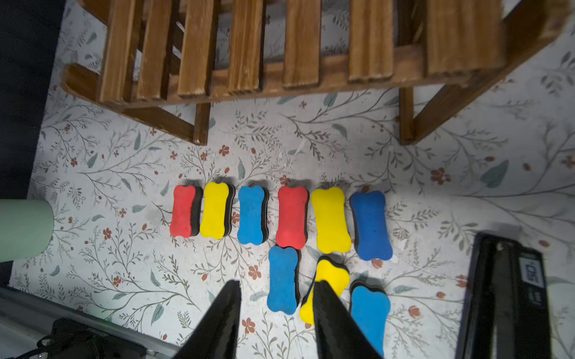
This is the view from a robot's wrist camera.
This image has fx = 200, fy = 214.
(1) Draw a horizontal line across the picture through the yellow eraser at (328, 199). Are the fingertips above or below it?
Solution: below
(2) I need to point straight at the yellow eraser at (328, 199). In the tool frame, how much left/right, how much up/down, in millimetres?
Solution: right 58 millimetres, down 44 millimetres
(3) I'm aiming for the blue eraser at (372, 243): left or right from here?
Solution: right
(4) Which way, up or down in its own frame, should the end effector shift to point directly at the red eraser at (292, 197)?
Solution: down
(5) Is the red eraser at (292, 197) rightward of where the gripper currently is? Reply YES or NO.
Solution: YES
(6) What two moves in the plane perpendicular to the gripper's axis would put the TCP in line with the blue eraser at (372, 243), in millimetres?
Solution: right 102 millimetres, down 74 millimetres
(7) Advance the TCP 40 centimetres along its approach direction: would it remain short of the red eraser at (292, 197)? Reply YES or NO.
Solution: NO
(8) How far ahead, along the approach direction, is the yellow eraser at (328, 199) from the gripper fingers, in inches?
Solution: 5.6 inches
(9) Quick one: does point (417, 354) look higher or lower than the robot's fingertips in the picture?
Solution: lower
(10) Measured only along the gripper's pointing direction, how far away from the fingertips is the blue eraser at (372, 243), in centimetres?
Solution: 10.6 centimetres
